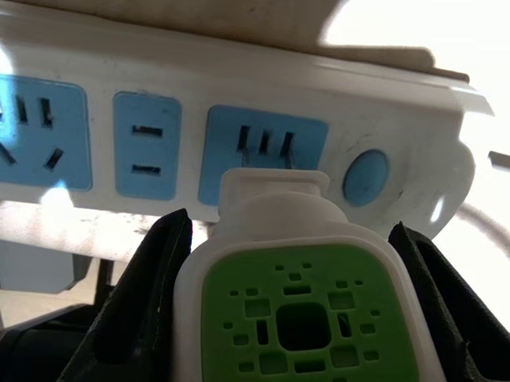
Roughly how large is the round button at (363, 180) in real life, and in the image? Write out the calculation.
True span ≈ 1.9 cm
Endpoints: (350, 204), (381, 151)
Span in the image = √((381 - 350)² + (204 - 151)²) = 61 px
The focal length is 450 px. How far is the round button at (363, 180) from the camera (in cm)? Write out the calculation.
Distance from the camera = focal length · true span / span in the image = 450 · 1.9 / 61 = 14.0 cm
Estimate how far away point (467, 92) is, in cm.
13.9
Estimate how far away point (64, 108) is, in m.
0.127
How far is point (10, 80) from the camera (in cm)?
12.3
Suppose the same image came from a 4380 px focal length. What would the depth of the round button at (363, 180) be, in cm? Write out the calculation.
Distance from the camera = focal length · true span / span in the image = 4380 · 1.9 / 61 = 136.4 cm
